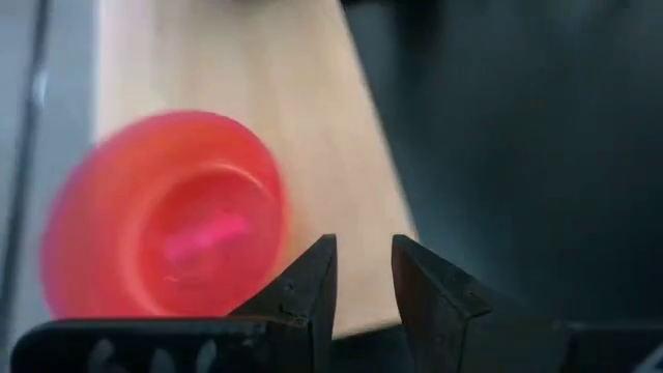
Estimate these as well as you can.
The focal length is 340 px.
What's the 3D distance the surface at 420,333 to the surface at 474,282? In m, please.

0.02 m.

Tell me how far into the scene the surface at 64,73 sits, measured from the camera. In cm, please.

27 cm.

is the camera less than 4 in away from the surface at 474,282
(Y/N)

Y.

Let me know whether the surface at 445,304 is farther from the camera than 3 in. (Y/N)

N.

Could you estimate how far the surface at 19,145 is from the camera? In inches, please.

10 in.

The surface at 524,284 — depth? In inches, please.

7 in.

